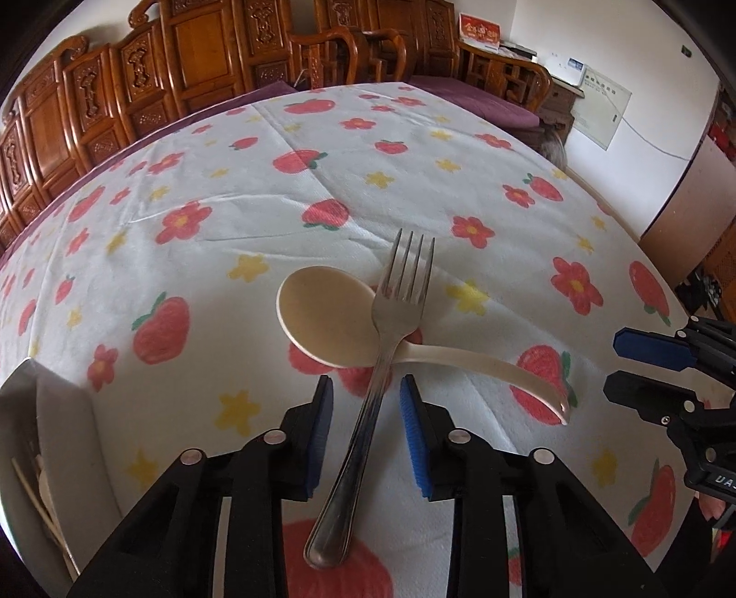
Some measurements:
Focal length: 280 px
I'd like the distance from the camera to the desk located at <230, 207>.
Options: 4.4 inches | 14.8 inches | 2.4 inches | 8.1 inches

8.1 inches

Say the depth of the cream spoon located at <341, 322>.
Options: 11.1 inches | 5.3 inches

5.3 inches

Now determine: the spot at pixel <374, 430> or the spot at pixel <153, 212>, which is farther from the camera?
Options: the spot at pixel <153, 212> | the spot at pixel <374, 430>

the spot at pixel <153, 212>

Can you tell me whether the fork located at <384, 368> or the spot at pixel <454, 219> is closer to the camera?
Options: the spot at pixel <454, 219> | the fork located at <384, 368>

the fork located at <384, 368>

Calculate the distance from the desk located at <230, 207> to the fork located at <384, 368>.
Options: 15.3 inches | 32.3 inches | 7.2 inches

7.2 inches

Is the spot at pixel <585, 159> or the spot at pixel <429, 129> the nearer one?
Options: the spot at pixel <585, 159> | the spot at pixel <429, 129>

the spot at pixel <429, 129>

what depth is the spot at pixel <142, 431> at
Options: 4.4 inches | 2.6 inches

4.4 inches

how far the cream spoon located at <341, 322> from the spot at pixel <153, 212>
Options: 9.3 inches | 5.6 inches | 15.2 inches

9.3 inches

